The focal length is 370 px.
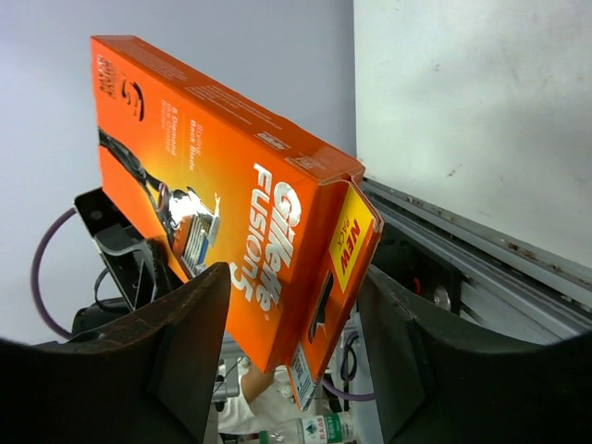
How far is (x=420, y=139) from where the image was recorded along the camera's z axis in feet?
1.333

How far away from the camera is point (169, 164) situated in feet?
0.554

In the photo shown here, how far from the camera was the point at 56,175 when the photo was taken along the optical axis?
0.641m

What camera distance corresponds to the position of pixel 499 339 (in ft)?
0.238

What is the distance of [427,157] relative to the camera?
0.393 meters

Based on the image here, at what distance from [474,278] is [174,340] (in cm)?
31.2

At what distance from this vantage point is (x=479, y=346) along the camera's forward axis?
66 mm

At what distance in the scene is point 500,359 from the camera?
47 mm

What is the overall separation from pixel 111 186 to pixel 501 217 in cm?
28.3

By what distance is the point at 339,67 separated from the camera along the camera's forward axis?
66.3 cm

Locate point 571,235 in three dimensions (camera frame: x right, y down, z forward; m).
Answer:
(0.168, 0.009, 0.218)

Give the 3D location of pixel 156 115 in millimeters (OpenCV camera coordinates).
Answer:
(-63, -48, 165)

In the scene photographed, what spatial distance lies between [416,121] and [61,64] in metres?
0.583

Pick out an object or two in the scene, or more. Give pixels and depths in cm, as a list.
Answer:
- box [230, 203]: 14.2 cm

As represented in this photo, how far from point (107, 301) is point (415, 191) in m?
0.356

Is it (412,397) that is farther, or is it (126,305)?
(126,305)

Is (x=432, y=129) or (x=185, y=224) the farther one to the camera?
(x=432, y=129)

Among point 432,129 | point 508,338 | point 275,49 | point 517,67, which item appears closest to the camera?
point 508,338
